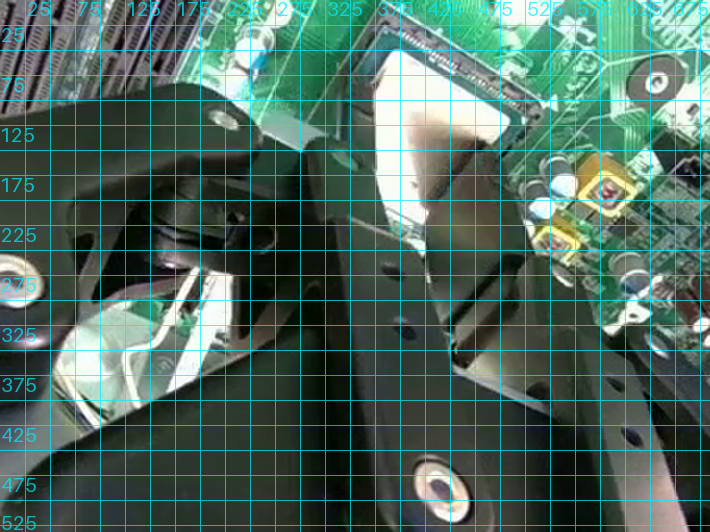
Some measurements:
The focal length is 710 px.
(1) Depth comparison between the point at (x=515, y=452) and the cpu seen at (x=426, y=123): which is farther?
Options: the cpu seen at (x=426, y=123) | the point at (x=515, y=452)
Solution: the cpu seen at (x=426, y=123)
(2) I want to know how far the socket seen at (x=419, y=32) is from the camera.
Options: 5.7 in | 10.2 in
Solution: 5.7 in
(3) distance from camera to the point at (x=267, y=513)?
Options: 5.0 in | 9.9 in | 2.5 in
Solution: 2.5 in
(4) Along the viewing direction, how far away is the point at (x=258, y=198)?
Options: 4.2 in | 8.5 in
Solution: 4.2 in
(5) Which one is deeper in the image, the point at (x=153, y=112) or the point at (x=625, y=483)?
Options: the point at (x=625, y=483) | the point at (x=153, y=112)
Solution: the point at (x=153, y=112)
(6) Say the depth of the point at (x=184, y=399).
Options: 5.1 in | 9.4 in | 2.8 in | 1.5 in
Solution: 2.8 in
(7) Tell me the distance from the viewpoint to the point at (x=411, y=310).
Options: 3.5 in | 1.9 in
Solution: 3.5 in
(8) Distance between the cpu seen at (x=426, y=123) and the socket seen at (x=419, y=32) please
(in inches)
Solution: 0.7 in
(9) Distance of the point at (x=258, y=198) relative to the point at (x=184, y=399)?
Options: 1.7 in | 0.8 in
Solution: 1.7 in
